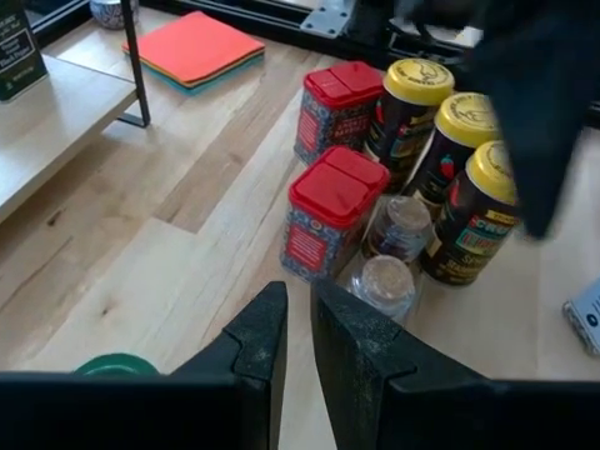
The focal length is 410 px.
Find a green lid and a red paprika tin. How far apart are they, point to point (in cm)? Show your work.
Green lid: at (116, 364), depth: about 16.0 cm
Red paprika tin: at (335, 191), depth: about 25.8 cm
Difference across the image: about 13.1 cm
Depth difference = 25.8 - 16.0 = 9.8 cm
Total distance = sqrt(difference across the image^2 + depth difference^2) = sqrt(13.1^2 + 9.8^2) = 16.4 cm
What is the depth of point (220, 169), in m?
0.39
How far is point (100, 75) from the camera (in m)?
0.40
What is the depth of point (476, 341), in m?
0.29
